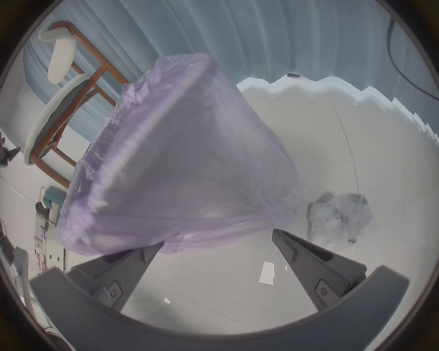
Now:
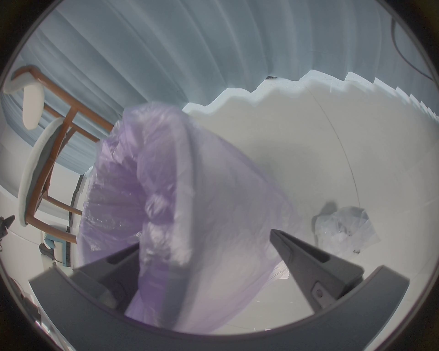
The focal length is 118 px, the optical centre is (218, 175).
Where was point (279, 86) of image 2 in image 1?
[298, 84]
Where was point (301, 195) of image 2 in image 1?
[301, 180]
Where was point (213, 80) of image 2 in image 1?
[237, 67]
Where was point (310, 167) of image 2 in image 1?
[314, 157]
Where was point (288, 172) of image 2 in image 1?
[292, 157]
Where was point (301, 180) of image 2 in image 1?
[303, 166]
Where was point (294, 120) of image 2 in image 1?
[306, 114]
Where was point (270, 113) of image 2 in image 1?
[285, 104]
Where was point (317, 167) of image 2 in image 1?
[321, 158]
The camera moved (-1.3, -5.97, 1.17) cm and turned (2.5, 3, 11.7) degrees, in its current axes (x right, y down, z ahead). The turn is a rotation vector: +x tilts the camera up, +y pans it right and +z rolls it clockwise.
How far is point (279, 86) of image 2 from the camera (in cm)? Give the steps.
Match in image 1: (298, 84)
Lens distortion: too large to triangulate
Depth by eye ≈ 37.6 cm
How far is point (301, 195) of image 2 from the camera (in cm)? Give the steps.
Match in image 1: (301, 180)
Lens distortion: too large to triangulate
Depth by eye ≈ 22.7 cm
